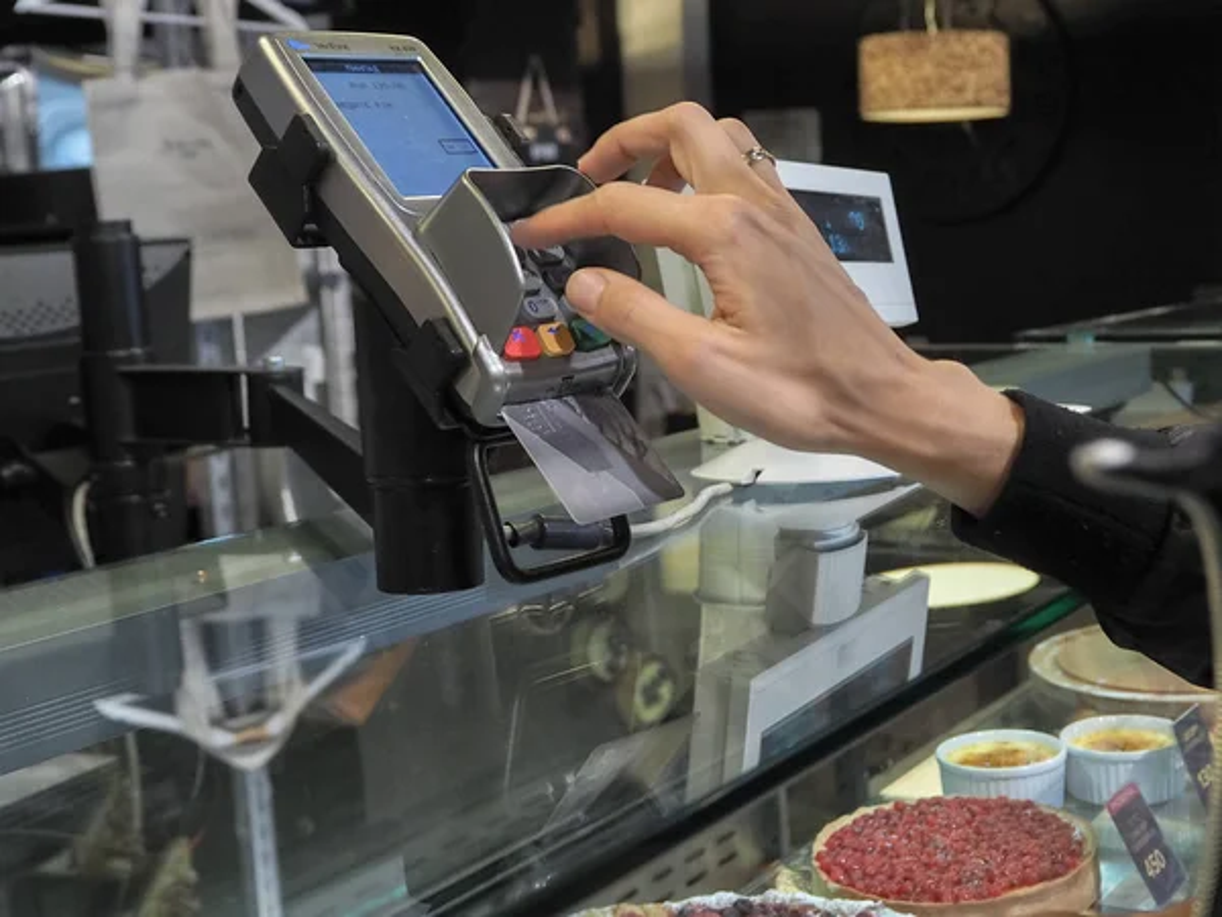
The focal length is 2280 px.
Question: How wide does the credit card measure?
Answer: My estimate is 0.049 m.

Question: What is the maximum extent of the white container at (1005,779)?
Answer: Approximately 0.084 m.

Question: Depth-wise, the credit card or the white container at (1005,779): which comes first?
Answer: Looks like the credit card.

